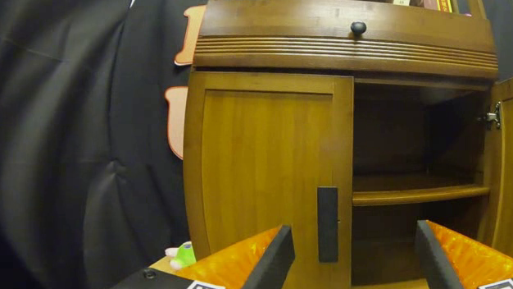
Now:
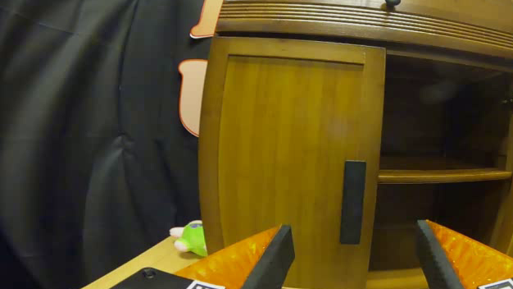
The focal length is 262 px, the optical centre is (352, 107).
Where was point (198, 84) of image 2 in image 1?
[181, 115]
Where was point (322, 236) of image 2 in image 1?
[304, 256]
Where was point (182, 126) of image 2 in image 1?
[171, 151]
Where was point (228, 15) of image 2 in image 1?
[203, 50]
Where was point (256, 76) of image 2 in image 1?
[232, 110]
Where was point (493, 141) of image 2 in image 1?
[471, 158]
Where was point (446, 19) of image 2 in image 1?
[413, 43]
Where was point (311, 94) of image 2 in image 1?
[284, 125]
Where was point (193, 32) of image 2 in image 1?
[177, 59]
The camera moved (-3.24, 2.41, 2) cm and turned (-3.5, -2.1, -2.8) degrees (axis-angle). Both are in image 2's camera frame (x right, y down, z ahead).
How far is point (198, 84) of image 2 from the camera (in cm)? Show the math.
In image 1: (181, 115)
Lens distortion: too large to triangulate
Estimated depth ≈ 82.4 cm
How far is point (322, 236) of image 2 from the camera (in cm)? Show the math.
In image 1: (304, 256)
Lens distortion: too large to triangulate
Estimated depth ≈ 37.0 cm
